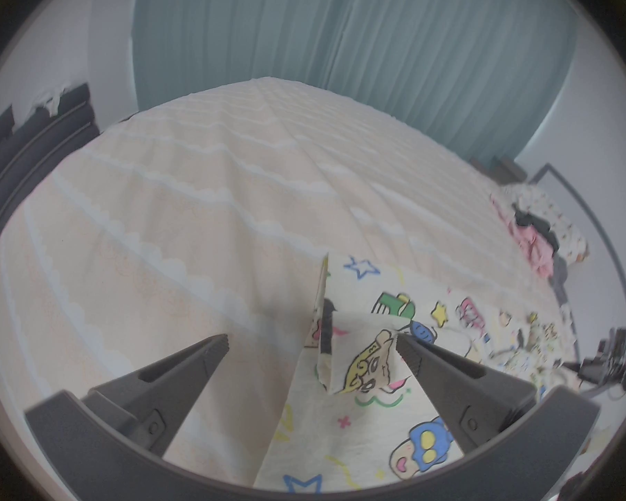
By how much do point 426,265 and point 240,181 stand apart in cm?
22.9

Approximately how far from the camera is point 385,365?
0.10 m

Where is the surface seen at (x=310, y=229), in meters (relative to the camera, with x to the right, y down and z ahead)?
(-0.002, -0.020, 0.166)

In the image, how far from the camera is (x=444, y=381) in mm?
50

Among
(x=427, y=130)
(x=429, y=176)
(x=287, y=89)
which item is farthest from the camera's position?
(x=427, y=130)

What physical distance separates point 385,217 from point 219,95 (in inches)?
22.74

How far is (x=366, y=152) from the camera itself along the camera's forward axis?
12.89 inches

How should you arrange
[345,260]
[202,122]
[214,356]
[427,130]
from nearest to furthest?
[214,356] → [345,260] → [202,122] → [427,130]

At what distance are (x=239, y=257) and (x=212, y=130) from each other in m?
0.25

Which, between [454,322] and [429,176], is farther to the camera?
[429,176]

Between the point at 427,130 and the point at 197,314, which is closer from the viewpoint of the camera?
the point at 197,314

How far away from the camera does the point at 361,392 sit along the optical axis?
0.294ft

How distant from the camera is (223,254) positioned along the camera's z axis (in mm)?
128

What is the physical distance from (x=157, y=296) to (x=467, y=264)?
361 millimetres

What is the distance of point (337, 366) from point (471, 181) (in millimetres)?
871

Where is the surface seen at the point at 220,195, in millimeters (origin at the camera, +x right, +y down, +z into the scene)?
(-91, -54, 160)

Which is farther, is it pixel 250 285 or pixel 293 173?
pixel 293 173

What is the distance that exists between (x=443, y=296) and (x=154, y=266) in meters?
0.25

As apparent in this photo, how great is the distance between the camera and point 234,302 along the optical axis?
0.364 ft

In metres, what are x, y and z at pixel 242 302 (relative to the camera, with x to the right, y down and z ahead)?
(-0.047, 0.035, 0.113)

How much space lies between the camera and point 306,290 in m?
0.13

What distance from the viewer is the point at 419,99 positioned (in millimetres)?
850

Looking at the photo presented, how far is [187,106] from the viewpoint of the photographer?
0.997 ft
